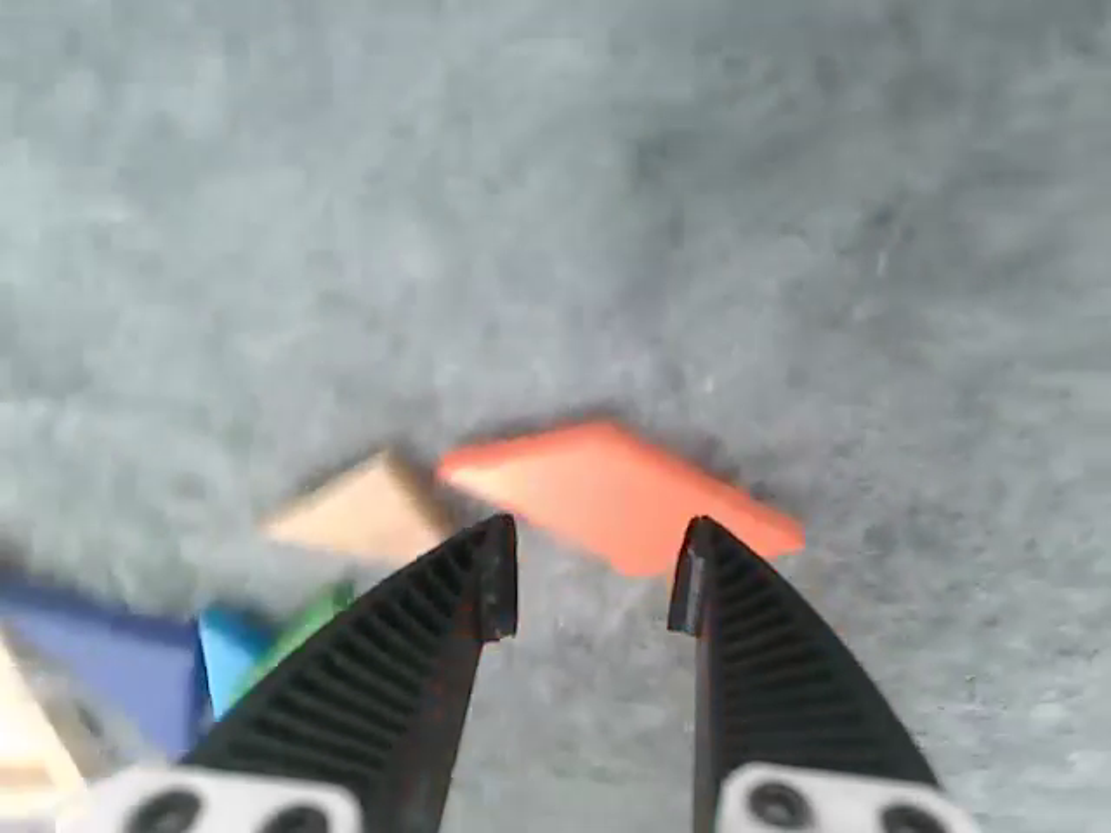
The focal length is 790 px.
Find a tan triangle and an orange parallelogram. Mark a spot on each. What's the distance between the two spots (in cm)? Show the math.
Tan triangle: pixel (375, 512), depth ≈ 16.4 cm
Orange parallelogram: pixel (603, 490), depth ≈ 16.1 cm
Offset across the image ≈ 4.7 cm
Depth offset = 16.4 - 16.1 = 0.3 cm
Straight-line distance = √(offset across the image² + depth offset²) = √(4.7² + 0.3²) = 4.7 cm
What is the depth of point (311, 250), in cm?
14.6
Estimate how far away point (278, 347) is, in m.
0.156
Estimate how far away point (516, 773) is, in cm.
21.4
